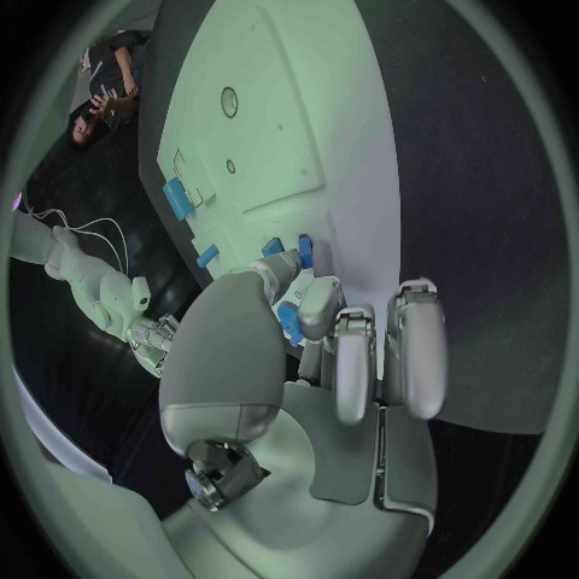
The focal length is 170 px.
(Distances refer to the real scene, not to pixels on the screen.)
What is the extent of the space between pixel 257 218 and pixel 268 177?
0.167ft

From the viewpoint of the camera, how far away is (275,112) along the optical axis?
0.284 feet

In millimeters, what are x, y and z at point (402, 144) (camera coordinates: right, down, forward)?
(60, -64, 64)

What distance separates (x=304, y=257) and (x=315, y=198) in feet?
0.126

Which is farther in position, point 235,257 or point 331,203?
point 235,257

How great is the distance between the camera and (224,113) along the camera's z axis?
10.4 cm

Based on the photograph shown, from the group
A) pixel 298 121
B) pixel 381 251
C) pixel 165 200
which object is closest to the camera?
pixel 298 121

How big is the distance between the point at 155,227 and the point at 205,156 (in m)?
1.054

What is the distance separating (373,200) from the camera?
93 millimetres

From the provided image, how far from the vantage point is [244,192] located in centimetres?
14.8

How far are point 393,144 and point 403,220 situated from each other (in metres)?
0.039

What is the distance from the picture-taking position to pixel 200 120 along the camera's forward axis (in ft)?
0.400

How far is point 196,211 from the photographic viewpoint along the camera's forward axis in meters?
0.254

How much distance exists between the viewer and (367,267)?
126mm

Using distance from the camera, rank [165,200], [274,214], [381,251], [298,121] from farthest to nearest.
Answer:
[165,200]
[274,214]
[381,251]
[298,121]

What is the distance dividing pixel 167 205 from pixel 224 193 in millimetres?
329

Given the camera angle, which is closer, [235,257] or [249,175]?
[249,175]

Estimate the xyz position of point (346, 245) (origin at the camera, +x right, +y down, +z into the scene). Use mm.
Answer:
(44, -29, 126)

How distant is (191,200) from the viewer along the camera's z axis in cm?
20.5

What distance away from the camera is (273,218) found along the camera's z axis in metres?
0.151

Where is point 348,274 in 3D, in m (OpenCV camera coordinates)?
(0.050, -0.012, 0.142)

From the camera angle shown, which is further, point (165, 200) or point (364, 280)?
point (165, 200)

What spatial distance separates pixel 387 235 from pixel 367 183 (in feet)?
0.106
